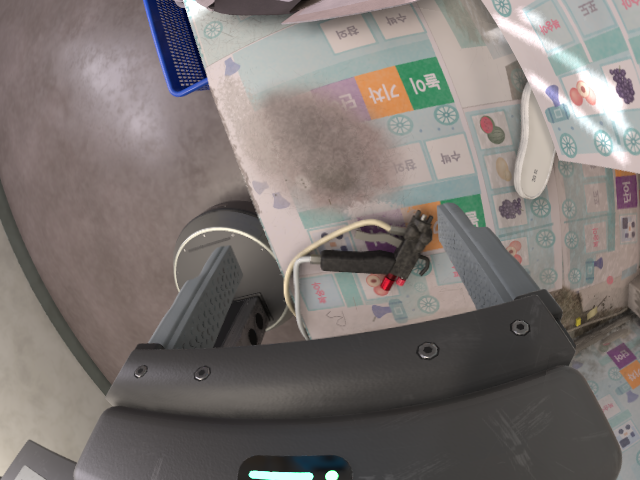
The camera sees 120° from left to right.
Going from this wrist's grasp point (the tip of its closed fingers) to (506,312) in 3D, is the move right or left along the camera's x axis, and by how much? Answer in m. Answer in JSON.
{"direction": "right", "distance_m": 0.034}

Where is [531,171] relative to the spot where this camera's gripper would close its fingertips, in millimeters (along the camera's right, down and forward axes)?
(317, -106, 229)

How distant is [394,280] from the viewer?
1.552ft

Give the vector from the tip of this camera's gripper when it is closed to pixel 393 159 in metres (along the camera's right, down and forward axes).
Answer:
(0.099, -0.117, 0.267)

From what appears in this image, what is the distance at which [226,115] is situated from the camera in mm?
413

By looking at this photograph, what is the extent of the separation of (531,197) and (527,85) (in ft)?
0.571

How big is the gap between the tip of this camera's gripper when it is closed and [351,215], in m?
0.310

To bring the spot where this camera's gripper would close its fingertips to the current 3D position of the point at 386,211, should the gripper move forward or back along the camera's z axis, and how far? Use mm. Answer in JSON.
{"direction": "forward", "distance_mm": 298}

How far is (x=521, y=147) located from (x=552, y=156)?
0.059 metres

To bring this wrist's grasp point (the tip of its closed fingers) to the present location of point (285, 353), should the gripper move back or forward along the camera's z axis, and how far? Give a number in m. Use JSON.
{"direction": "back", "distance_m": 0.088}

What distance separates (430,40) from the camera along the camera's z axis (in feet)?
1.140

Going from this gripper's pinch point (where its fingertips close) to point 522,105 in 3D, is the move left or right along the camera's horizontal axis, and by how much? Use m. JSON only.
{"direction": "right", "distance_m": 0.297}

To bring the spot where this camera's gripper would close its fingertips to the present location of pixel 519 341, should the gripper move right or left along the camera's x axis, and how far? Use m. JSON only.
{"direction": "right", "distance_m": 0.033}

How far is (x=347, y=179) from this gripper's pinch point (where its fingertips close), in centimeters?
30.0

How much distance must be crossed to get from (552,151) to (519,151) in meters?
0.060

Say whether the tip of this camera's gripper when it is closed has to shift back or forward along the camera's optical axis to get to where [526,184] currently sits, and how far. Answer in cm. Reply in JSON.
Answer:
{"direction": "forward", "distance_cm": 23.7}

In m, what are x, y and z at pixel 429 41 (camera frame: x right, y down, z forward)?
(0.155, -0.280, 0.348)

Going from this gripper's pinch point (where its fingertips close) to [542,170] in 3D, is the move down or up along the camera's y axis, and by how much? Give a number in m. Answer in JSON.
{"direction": "up", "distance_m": 0.109}

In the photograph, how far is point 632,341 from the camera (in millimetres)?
406

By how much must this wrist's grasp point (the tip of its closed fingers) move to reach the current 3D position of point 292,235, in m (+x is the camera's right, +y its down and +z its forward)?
(-0.050, -0.008, 0.325)
